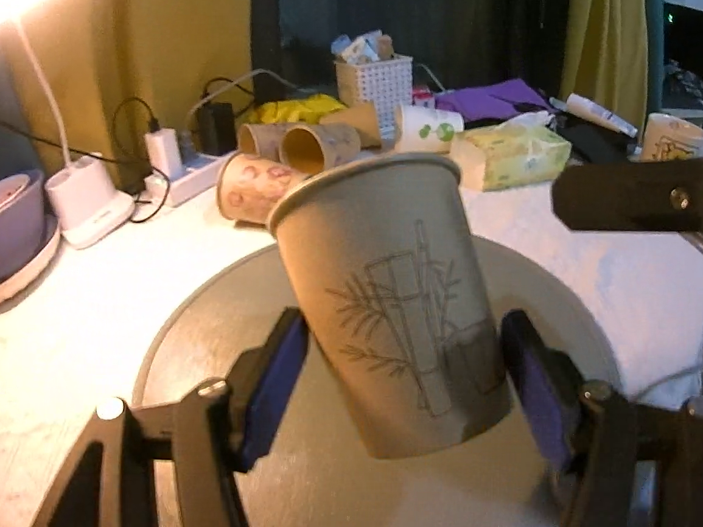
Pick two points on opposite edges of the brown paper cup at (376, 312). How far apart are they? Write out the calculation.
True span ~ 5.3 cm
Endpoints: (313, 332), (482, 279)
Span in the image = sqrt((482 - 313)**2 + (332 - 279)**2) = 177 px
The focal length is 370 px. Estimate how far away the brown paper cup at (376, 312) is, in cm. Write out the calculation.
Distance from the camera = focal length * true span / span in the image = 370 * 5.3 / 177 = 11.1 cm
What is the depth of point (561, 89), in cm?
103.0
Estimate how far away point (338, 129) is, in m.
0.438
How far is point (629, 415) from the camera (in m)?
0.061
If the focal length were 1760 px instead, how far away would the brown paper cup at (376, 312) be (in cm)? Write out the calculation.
Distance from the camera = focal length * true span / span in the image = 1760 * 5.3 / 177 = 52.7 cm
